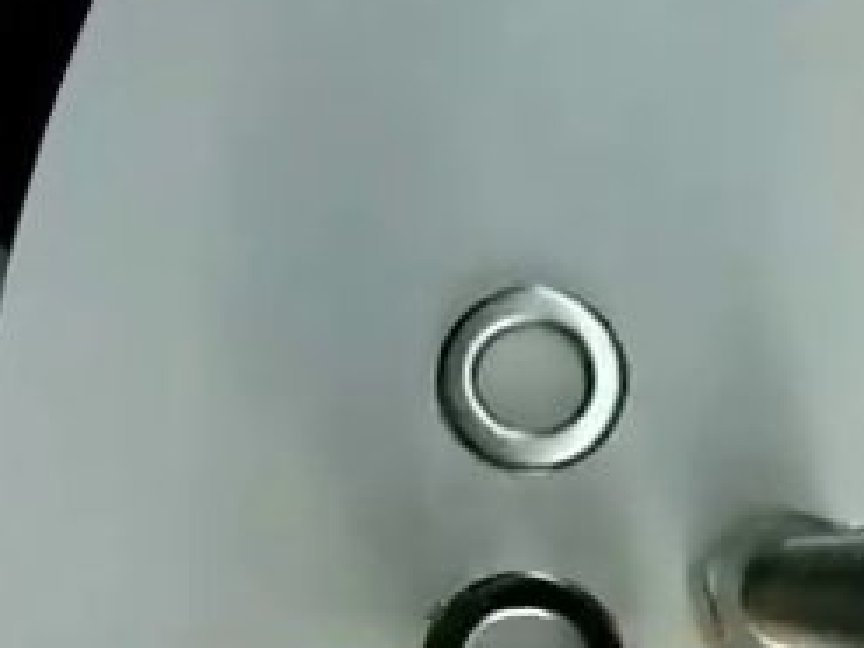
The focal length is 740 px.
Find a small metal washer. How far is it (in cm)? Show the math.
Pixel: (522, 306)
Edges: (438, 376), (624, 376)
Size in pixels = 624 − 438 = 186 px
True size ≈ 3.6 cm
Distance = focal length × true size / size in pixels = 740 × 3.6 / 186 = 14.3 cm
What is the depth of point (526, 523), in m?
0.135
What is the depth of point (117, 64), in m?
0.173
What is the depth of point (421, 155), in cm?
15.9
